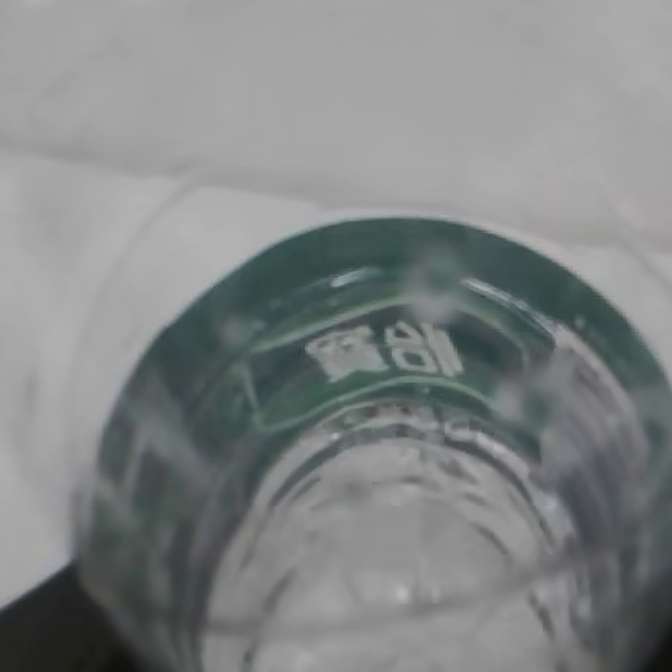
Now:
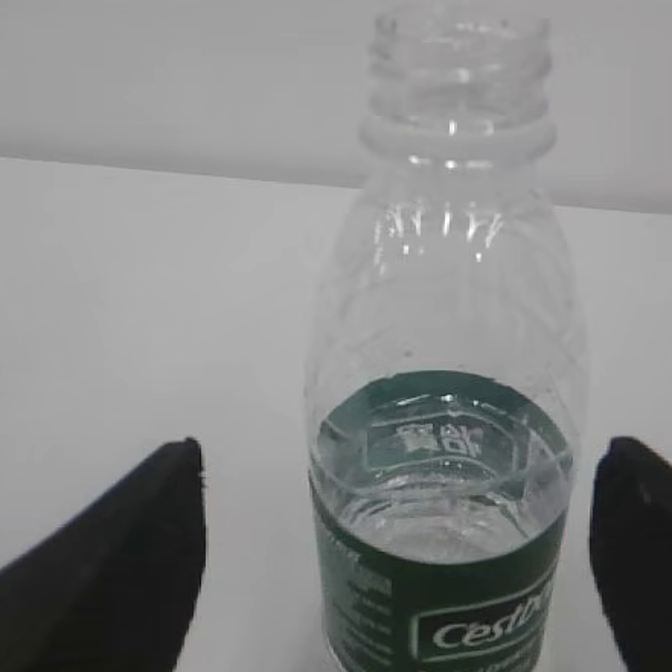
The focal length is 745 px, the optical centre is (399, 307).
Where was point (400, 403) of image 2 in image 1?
moved
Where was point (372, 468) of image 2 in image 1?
moved
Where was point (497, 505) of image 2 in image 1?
moved
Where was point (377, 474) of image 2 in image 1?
moved
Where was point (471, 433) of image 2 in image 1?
moved
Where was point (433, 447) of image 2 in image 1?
moved
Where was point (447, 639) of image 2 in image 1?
out of view
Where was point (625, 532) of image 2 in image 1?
on the gripper
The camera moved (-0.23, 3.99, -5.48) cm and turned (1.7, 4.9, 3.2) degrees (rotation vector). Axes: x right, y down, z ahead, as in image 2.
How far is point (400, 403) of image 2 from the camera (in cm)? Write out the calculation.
Match in image 1: it moved, so can't triangulate
Estimated depth ≈ 14.7 cm
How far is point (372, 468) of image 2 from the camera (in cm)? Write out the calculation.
Match in image 1: it moved, so can't triangulate
Estimated depth ≈ 14.5 cm
